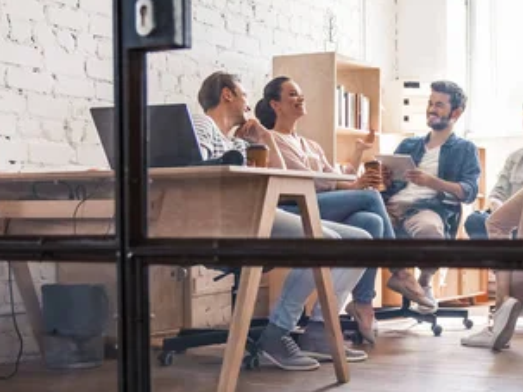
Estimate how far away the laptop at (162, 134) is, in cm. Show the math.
Edge pixels: (98, 137), (196, 134)
True size ≈ 28.2 cm
Apparent size = √((196 - 98)² + (137 - 134)²) = 98 px
Focal length ≈ 970 px
Depth = focal length · true size / apparent size = 970 · 28.2 / 98 = 279.1 cm
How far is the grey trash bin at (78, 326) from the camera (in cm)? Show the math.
Edge pixels: (75, 283), (75, 368)
True size ≈ 32.2 cm
Apparent size = 368 - 283 = 85 px
Depth = focal length · true size / apparent size = 970 · 32.2 / 85 = 367.5 cm
